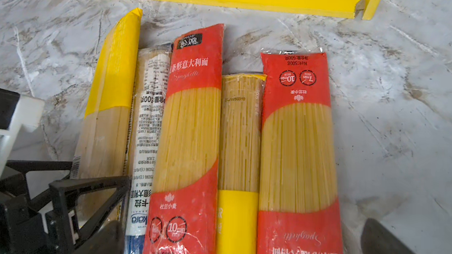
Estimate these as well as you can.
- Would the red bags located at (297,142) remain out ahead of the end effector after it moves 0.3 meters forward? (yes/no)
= no
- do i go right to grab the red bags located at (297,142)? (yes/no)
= yes
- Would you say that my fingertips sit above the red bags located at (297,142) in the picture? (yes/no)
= no
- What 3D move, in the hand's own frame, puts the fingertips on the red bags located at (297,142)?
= 0.063 meters right, then 0.077 meters down, then 0.155 meters forward
